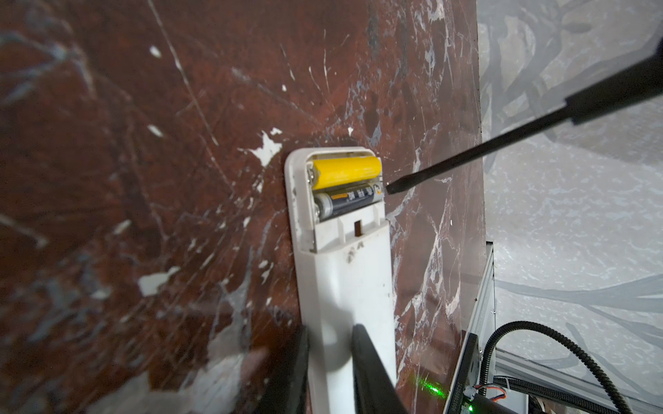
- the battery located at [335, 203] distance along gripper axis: 1.9 cm
